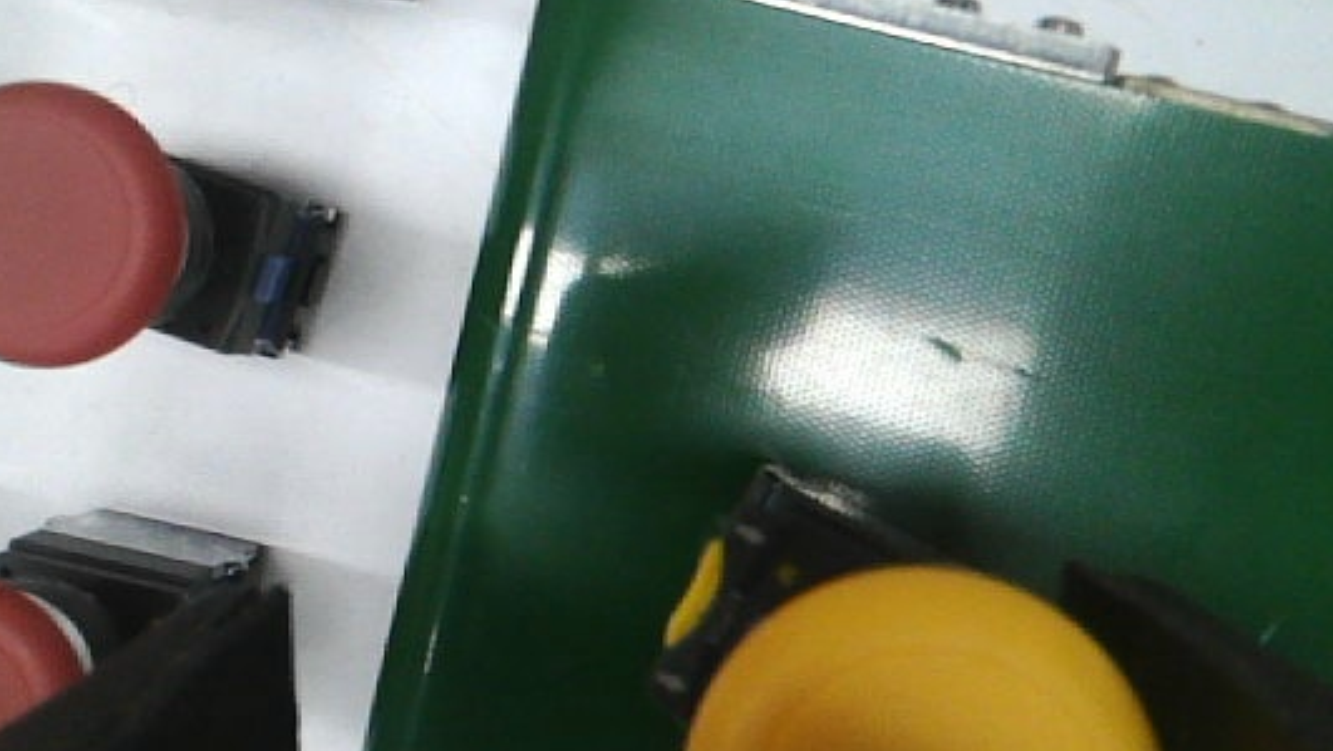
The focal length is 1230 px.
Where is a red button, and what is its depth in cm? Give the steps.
Location: (43, 207)
Endpoints: (41, 84), (41, 365)
Apparent size = 365 − 84 = 281 px
True size ≈ 3.7 cm
Distance from the camera = focal length × true size ÷ apparent size = 1230 × 3.7 ÷ 281 = 16.2 cm
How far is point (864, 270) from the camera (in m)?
0.169
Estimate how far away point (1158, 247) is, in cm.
16.7
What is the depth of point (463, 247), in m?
0.239
